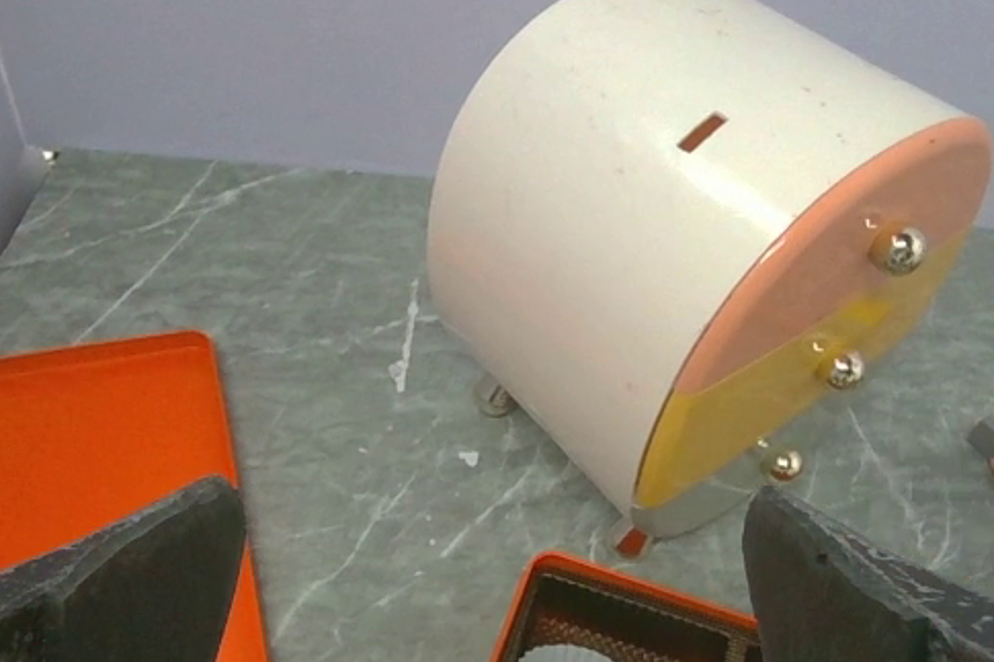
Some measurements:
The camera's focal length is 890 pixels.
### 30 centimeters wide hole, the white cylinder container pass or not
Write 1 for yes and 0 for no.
1

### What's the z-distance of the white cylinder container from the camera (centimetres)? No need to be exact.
34 centimeters

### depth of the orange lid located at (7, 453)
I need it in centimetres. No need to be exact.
50 centimeters

